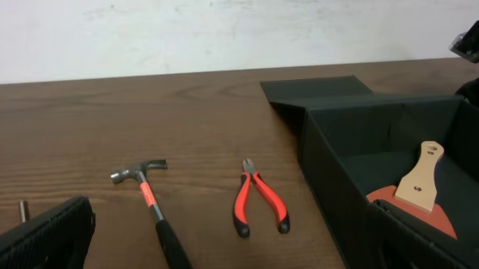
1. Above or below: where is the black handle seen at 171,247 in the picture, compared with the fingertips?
Below.
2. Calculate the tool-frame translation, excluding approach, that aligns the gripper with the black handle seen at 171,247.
5.3 centimetres to the left, 14.9 centimetres down.
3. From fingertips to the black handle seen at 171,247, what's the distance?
About 19.0 centimetres.
